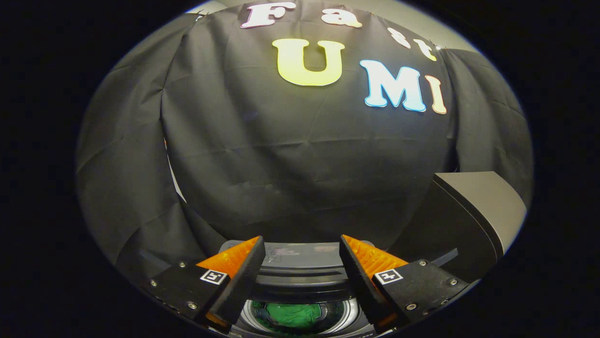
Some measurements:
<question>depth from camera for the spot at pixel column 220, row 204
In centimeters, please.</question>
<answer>59.8 cm</answer>
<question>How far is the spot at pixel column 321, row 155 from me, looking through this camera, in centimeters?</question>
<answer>65.6 cm</answer>
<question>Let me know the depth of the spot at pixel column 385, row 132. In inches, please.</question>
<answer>25.9 in</answer>
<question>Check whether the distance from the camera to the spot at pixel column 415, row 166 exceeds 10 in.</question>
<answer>yes</answer>
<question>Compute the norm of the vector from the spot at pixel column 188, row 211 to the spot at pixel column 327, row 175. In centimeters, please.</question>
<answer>65.0 cm</answer>
